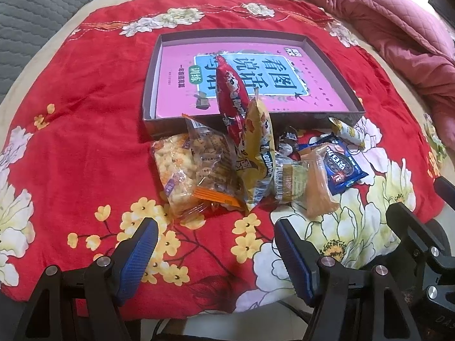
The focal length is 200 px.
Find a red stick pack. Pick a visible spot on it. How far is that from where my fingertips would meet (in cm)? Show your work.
Where the fingertips would meet: at (217, 220), depth ≈ 13.1 cm
Red stick pack: at (231, 93), depth ≈ 16.7 cm
Forward = object depth − fingertip depth = 16.7 − 13.1 = 3.6 cm
Right of the fingertips ≈ 1.2 cm
Down from the fingertips ≈ -10.2 cm
Straight-line distance = √(forward² + right² + down²) = √(3.6² + 1.2² + (-10.2)²) = 10.9 cm
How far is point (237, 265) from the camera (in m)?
0.159
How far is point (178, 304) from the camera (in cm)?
14.9
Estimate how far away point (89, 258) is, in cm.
14.7
